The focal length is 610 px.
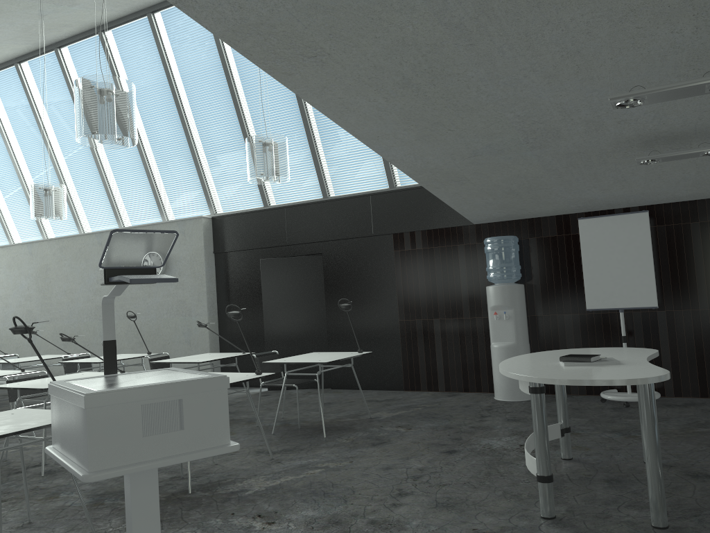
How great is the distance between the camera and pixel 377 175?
790 cm

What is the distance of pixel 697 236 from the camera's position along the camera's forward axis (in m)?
6.18

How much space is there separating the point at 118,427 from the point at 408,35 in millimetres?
2506

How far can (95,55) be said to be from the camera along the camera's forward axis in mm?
9243

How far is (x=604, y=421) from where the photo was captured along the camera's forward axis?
5.36m

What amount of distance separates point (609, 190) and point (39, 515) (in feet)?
17.7

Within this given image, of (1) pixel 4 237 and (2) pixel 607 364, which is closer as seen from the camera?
(2) pixel 607 364

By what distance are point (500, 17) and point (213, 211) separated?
21.8 feet

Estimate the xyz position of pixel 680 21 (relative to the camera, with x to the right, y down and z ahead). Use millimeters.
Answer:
(1707, -1286, 3225)

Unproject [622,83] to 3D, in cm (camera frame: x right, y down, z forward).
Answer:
(169, -115, 388)

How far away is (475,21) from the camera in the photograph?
3.27m

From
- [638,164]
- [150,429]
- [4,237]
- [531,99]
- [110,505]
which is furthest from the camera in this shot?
[4,237]

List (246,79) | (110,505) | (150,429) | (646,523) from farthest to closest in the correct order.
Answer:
(246,79), (110,505), (646,523), (150,429)

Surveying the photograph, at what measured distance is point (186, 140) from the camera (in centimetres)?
902

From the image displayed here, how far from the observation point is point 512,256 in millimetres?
6678

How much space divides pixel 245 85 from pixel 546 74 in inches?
212

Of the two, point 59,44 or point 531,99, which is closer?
point 531,99

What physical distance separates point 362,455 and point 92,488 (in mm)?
1912

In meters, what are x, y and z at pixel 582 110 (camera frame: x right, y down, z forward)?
(1.57, -1.08, 4.25)

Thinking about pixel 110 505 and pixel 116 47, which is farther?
pixel 116 47

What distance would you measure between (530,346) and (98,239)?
7.09 m

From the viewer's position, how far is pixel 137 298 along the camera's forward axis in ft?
31.7

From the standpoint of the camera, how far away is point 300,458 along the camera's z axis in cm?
470
